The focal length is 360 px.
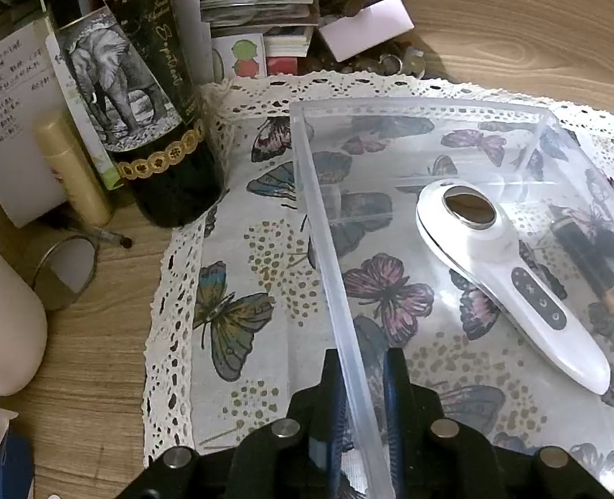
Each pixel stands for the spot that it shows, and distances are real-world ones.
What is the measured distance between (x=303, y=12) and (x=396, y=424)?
24.2cm

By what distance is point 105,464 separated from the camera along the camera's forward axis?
5.83 inches

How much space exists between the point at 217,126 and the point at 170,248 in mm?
100

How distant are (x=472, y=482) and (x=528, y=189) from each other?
22.9 centimetres

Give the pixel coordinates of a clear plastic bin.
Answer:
[584, 451]

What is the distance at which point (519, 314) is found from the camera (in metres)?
0.154

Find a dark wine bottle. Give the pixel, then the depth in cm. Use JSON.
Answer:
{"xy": [128, 70], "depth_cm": 15.0}

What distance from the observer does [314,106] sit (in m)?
0.165

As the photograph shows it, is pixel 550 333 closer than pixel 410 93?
Yes

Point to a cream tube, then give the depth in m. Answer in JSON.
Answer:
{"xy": [70, 168], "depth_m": 0.211}

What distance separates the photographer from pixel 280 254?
21.2 cm

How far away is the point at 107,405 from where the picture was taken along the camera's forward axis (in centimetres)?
16.9

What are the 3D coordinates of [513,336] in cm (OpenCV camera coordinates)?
(11.1, 4.7, 16.5)

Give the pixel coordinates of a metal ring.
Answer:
[64,272]

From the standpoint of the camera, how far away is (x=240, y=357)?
0.174 m

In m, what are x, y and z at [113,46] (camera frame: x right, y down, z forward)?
(-0.100, -0.100, 0.136)

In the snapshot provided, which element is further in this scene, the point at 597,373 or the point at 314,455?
the point at 597,373

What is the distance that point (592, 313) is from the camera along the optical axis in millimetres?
167

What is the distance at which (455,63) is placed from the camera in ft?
1.087

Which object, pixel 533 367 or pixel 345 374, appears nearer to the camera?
pixel 345 374

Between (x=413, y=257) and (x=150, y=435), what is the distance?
17.8cm

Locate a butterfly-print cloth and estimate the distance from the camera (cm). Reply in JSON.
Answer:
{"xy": [226, 255], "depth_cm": 21.6}
